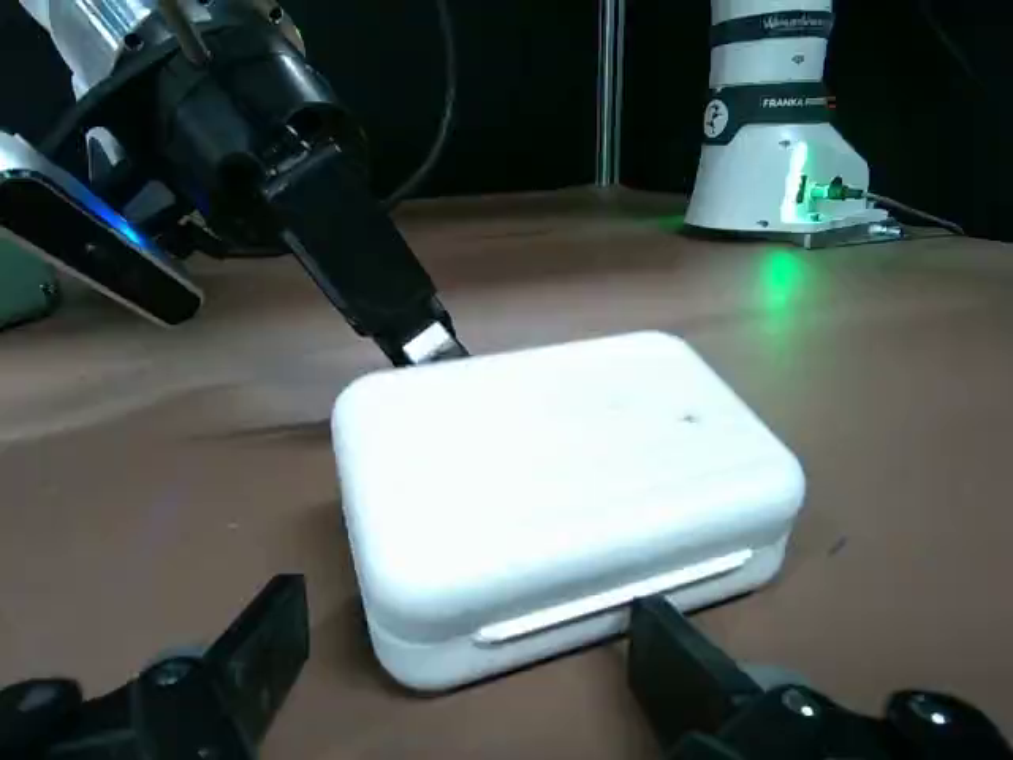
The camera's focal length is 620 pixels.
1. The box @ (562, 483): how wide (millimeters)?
106
